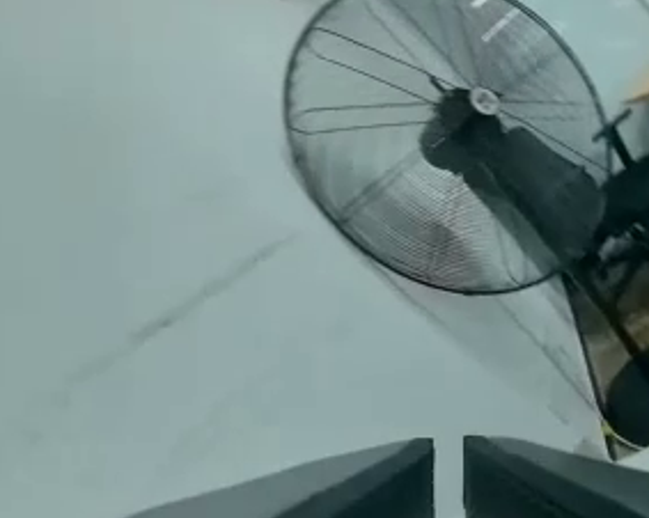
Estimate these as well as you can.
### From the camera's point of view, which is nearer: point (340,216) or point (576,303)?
Point (340,216).

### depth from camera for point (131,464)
~244 millimetres.

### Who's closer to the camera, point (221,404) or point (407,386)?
Point (221,404).

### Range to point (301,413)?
~354 millimetres.

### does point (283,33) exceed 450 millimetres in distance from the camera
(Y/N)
Y.

